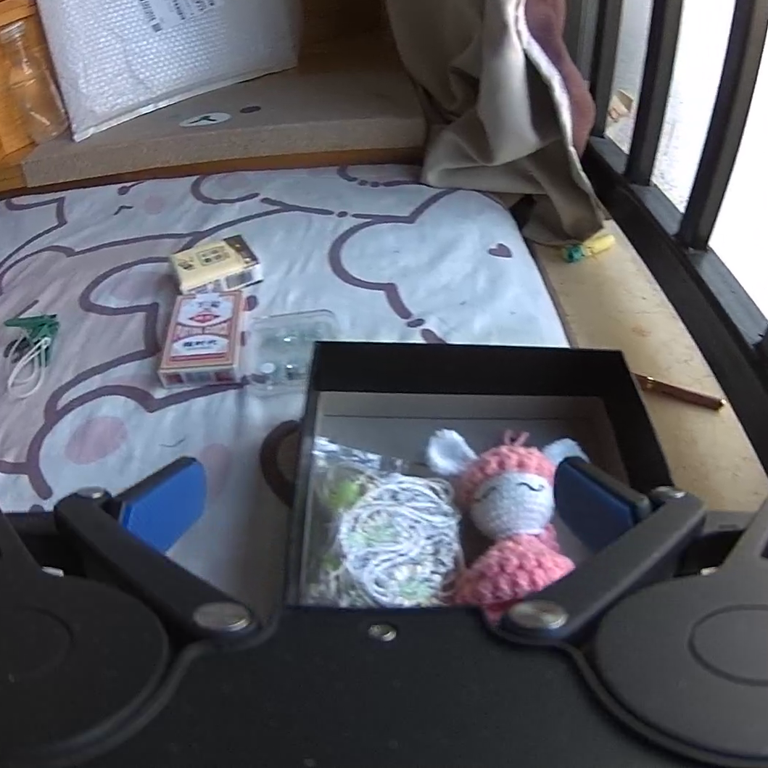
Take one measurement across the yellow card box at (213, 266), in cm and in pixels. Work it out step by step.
Real size ≈ 7.6 cm
Edge pixels: (173, 273), (258, 259)
Size in the image = √((258 - 173)² + (273 - 259)²) = 86 px
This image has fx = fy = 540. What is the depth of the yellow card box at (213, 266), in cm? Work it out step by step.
Depth = focal length · real size / size in the image = 540 · 7.6 / 86 = 47.7 cm
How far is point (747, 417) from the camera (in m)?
0.329
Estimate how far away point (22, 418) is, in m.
0.350
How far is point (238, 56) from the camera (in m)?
0.741
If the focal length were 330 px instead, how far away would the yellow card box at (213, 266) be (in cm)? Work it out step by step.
Depth = focal length · real size / size in the image = 330 · 7.6 / 86 = 29.2 cm
